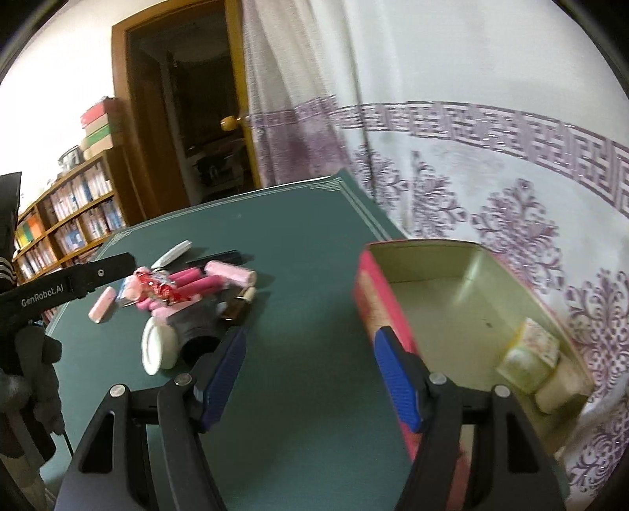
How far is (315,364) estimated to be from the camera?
0.220m

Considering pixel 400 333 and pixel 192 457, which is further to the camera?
pixel 400 333

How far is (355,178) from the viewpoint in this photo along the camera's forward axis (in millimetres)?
573

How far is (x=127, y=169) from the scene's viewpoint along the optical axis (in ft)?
3.743

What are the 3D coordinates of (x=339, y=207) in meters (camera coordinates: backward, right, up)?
(-0.496, 0.063, 0.127)

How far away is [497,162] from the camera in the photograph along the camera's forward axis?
6.99 inches

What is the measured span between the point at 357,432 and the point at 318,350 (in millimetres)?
94

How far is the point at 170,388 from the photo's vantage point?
0.065 m

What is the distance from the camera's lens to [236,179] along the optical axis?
3.212m

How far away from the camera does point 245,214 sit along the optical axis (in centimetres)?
53.0

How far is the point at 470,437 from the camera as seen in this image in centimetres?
12.2

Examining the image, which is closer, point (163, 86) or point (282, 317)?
point (282, 317)

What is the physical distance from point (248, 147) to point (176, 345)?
69.5 cm

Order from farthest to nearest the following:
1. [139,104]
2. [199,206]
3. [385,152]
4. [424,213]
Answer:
[139,104]
[199,206]
[385,152]
[424,213]

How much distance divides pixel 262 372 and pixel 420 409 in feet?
0.616

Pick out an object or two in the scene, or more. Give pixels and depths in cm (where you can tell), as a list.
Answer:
- pink tin box [464,315]: 23.3 cm
- pale packet [531,354]

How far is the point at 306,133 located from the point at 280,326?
58.8cm

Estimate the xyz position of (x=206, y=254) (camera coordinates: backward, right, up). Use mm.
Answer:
(-417, -190, 25)
